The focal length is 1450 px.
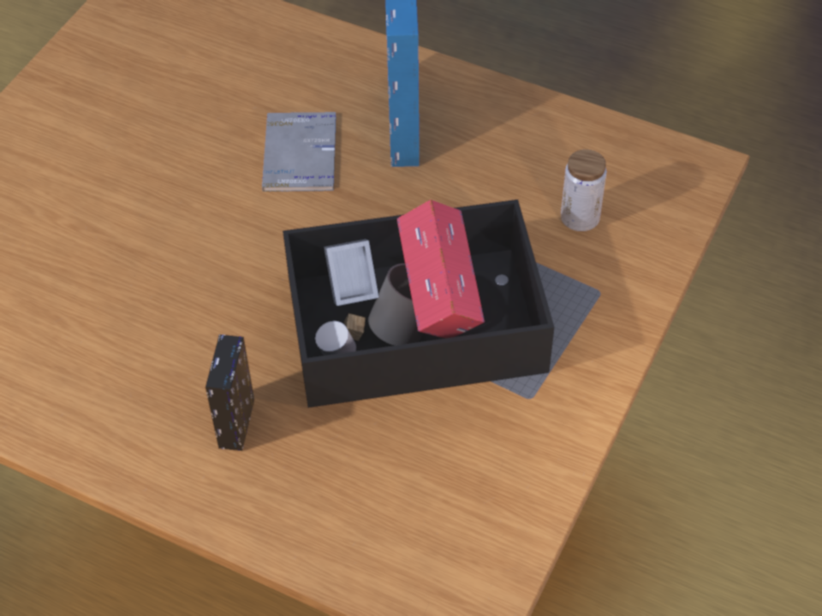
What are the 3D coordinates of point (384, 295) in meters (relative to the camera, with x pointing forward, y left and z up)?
(2.238, 0.040, 0.019)

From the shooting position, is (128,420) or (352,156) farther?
(352,156)

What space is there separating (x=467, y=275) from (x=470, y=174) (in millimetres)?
384

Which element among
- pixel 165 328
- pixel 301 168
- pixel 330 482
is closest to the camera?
pixel 330 482

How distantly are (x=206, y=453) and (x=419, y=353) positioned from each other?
13.93 inches

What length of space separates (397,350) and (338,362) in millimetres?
89

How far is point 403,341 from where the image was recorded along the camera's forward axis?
89.28 inches

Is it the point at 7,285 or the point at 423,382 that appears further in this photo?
the point at 7,285

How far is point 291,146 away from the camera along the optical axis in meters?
2.557

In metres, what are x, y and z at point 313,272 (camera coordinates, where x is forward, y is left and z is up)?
(2.380, 0.159, 0.058)

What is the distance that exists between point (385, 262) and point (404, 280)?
0.344 ft

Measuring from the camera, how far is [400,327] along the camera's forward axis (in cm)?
224.6

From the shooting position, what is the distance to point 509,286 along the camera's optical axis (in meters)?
2.374

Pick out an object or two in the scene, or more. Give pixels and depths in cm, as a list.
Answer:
- block (354, 326): 227.9 cm
- box (230, 392): 206.5 cm

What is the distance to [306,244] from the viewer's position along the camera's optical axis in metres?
2.321

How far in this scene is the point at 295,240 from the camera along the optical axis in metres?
2.310

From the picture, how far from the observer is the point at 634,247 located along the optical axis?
2425 mm

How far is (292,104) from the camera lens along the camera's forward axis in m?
2.636
